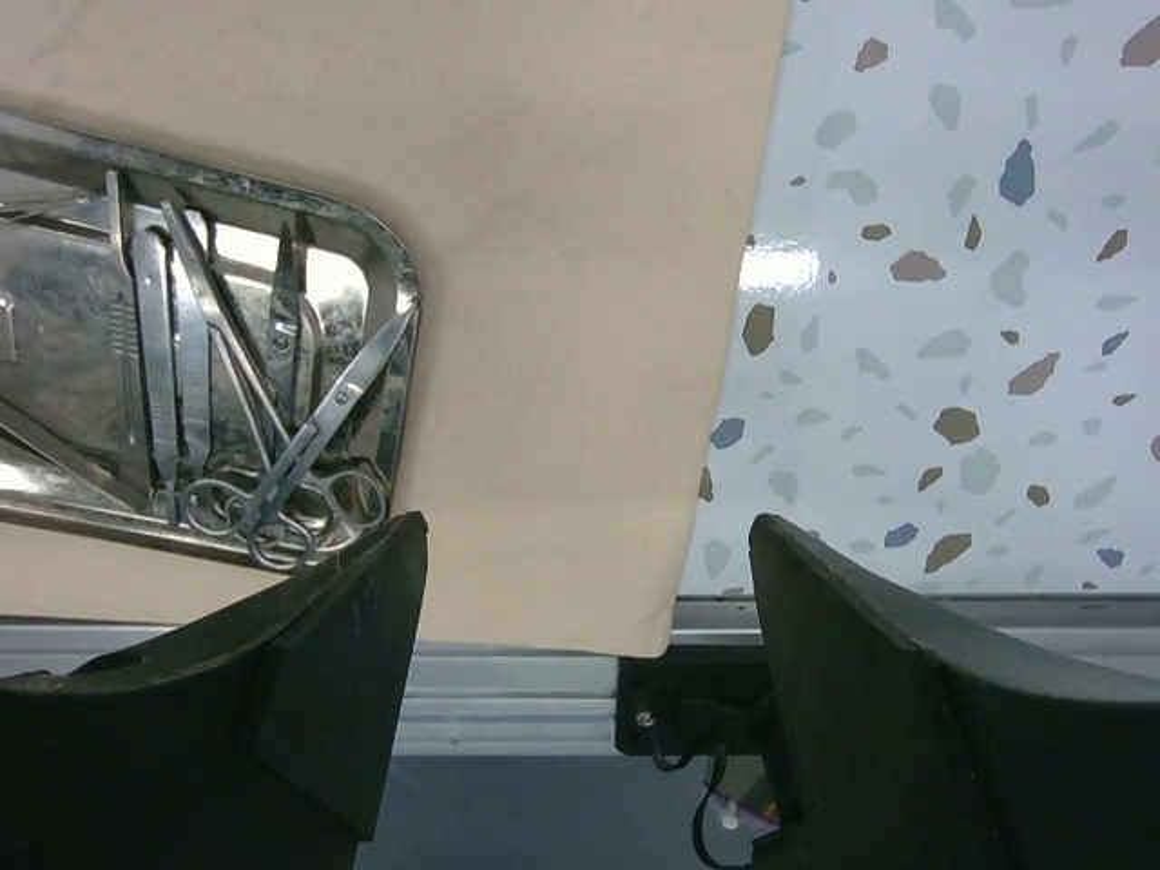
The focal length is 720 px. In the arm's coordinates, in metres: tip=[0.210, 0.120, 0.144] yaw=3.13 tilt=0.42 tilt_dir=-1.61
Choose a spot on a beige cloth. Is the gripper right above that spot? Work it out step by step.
Beige cloth: at (557, 153)
Going straight down, the gripper lands at: (586, 336)
Offset right in the picture: about -0.010 m
Offset up in the picture: about 0.066 m
Picture right, in the arm's axes = (cos(yaw), sin(yaw)) = (cos(3.13), sin(3.13)) = (-1.000, 0.012)
Picture up, in the arm's axes = (-sin(yaw), cos(yaw)) = (-0.012, -1.000)
Move = offset right * picture right + offset up * picture up = -0.010 * (-1.000, 0.012) + 0.066 * (-0.012, -1.000) = (0.009, -0.066) m
Target = tip + move = (0.210, 0.120) + (0.009, -0.066) = (0.219, 0.054) m
Distance to move = sqrt(0.009^2 + (-0.066)^2) = 0.067 m
Lined up (within 0.02 m)? 0.067 >= 0.02, so no
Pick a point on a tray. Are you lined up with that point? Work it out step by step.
Tray: at (62, 276)
Going straight down, the gripper lands at: (586, 336)
Offset right in the picture: about -0.189 m
Offset up in the picture: about 0.026 m
Picture right, in the arm's axes = (cos(yaw), sin(yaw)) = (cos(3.13), sin(3.13)) = (-1.000, 0.012)
Picture up, in the arm's axes = (-sin(yaw), cos(yaw)) = (-0.012, -1.000)
Move = offset right * picture right + offset up * picture up = -0.189 * (-1.000, 0.012) + 0.026 * (-0.012, -1.000) = (0.189, -0.028) m
Target = tip + move = (0.210, 0.120) + (0.189, -0.028) = (0.399, 0.092) m
Distance to move = sqrt(0.189^2 + (-0.028)^2) = 0.191 m
Lined up (within 0.02 m)? 0.191 >= 0.02, so no
